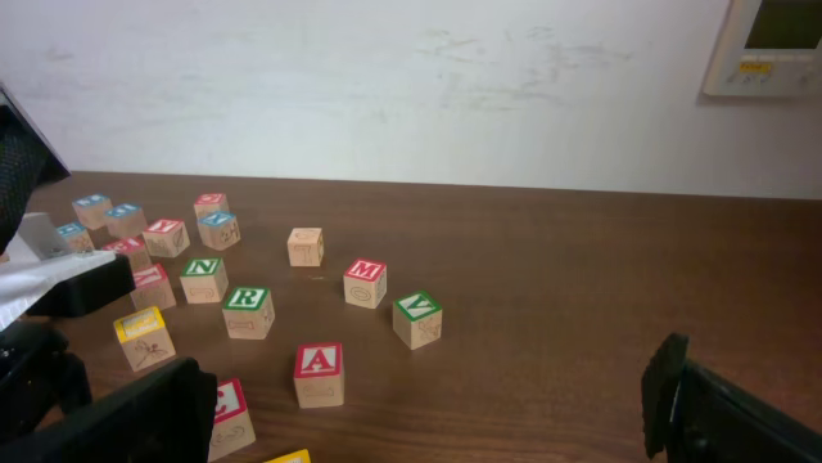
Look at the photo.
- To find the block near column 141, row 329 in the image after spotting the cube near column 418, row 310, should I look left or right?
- left
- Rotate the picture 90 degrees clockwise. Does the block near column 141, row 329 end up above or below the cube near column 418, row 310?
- above
